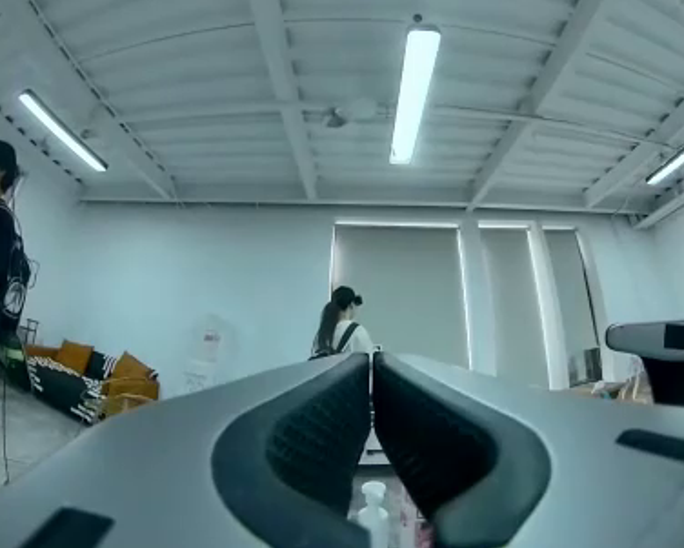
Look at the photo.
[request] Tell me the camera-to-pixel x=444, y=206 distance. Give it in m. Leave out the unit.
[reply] 3.46
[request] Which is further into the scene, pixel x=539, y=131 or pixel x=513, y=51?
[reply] pixel x=539, y=131
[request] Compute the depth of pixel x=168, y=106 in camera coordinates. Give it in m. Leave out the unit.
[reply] 2.13
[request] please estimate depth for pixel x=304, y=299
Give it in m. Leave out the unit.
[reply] 3.34
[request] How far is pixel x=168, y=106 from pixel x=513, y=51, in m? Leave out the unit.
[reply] 3.08
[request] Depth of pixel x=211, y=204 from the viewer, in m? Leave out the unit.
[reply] 3.66
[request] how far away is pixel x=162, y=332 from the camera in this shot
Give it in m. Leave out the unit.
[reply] 3.34
